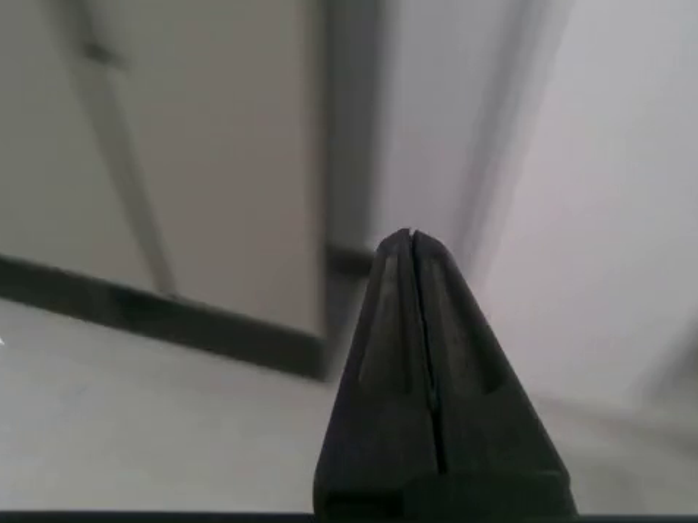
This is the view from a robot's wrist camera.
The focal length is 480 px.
distance camera to pixel [387, 104] = 75.5 centimetres.
lens-to-pixel [673, 260] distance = 47.7 centimetres.
sensor-to-pixel [31, 334] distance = 91.7 centimetres.
camera depth of pixel [207, 62] = 48.4 centimetres.
pixel [170, 18] distance to camera = 46.9 centimetres.
viewer distance to pixel [176, 462] = 75.9 centimetres.
